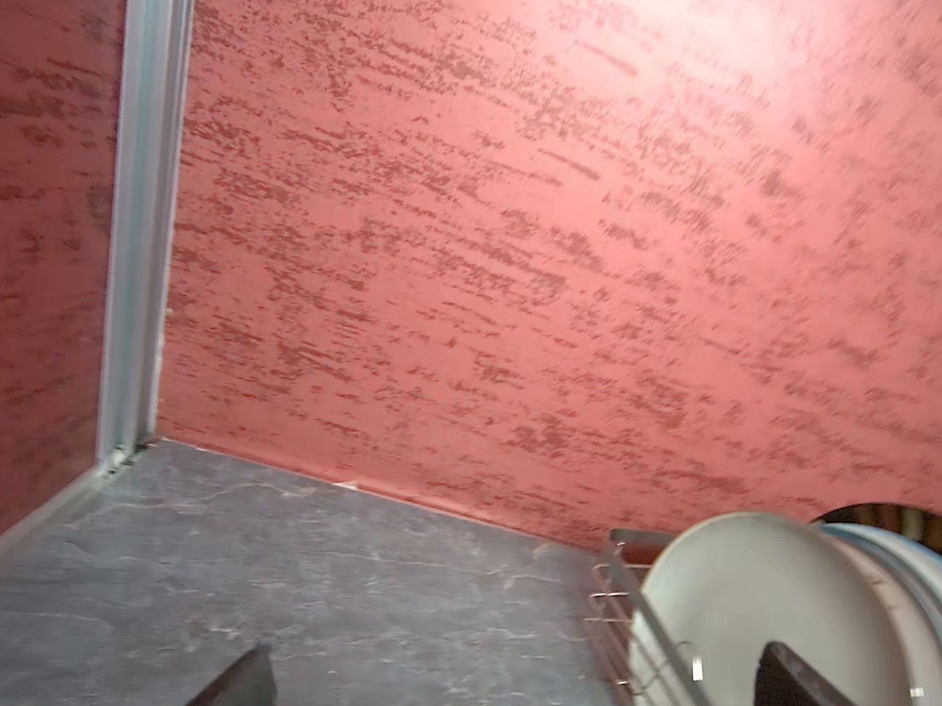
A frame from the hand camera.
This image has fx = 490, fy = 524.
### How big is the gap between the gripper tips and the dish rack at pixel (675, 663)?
285 millimeters

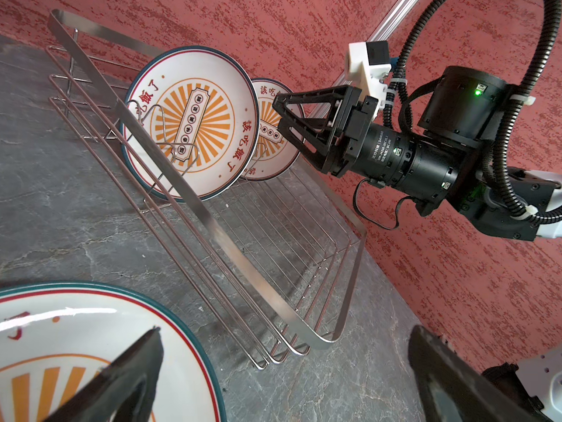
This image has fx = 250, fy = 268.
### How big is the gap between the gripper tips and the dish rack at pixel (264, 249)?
320 millimeters

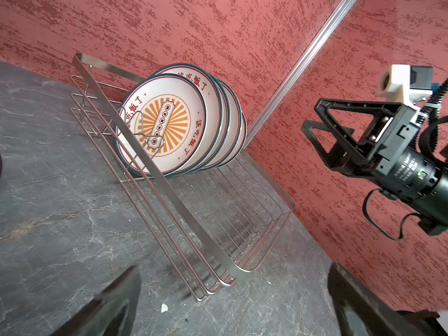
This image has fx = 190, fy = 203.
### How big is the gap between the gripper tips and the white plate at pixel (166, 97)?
336 millimeters

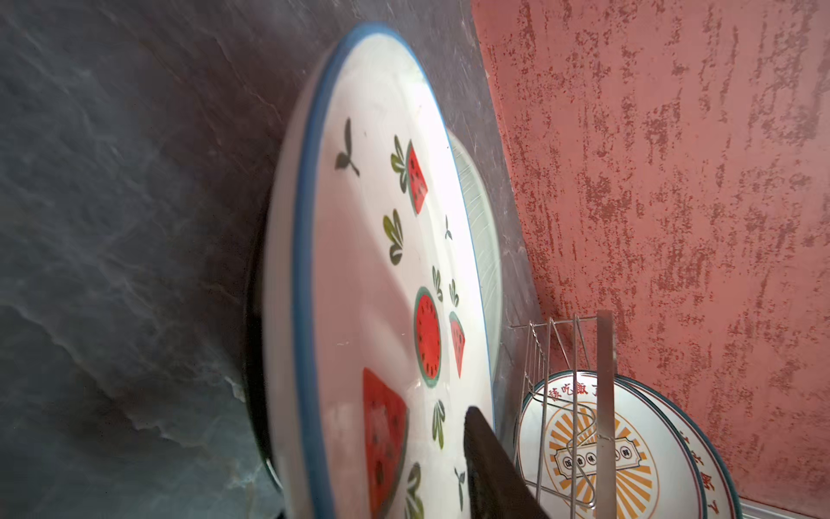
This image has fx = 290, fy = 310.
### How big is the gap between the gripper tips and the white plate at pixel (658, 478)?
376 millimeters

